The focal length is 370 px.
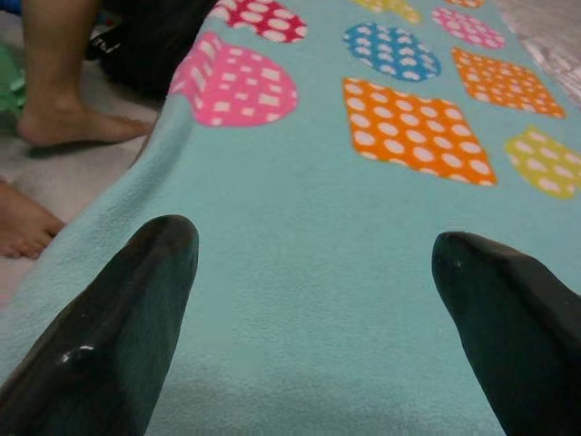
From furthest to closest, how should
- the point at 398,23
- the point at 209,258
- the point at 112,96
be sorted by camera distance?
the point at 112,96
the point at 398,23
the point at 209,258

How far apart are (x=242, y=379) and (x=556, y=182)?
0.35 meters

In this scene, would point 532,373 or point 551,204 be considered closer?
point 532,373

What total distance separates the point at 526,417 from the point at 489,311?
0.02 meters

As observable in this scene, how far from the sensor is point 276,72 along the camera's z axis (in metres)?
0.36

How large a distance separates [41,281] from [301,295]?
0.13 metres

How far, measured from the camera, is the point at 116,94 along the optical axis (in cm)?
90.0

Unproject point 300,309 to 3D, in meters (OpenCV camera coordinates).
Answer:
(0.003, 0.049, 0.198)

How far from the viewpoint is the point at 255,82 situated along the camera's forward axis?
0.34m

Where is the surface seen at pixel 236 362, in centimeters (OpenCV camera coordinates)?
(-2.8, 6.8, 17.4)

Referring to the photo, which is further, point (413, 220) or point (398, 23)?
point (398, 23)

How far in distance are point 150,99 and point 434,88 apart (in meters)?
0.73

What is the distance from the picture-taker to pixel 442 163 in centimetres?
32.6

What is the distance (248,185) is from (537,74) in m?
0.52

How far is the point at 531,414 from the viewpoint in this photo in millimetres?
64

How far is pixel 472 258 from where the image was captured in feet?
0.27

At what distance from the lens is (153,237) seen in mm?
83

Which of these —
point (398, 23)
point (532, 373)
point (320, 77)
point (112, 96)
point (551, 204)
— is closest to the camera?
point (532, 373)

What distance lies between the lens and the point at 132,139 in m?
0.84

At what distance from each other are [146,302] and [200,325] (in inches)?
4.76

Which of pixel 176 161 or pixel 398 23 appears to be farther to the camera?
pixel 398 23

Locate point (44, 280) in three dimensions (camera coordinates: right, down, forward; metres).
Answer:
(-0.116, 0.029, 0.172)

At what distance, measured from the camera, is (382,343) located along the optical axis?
197 millimetres
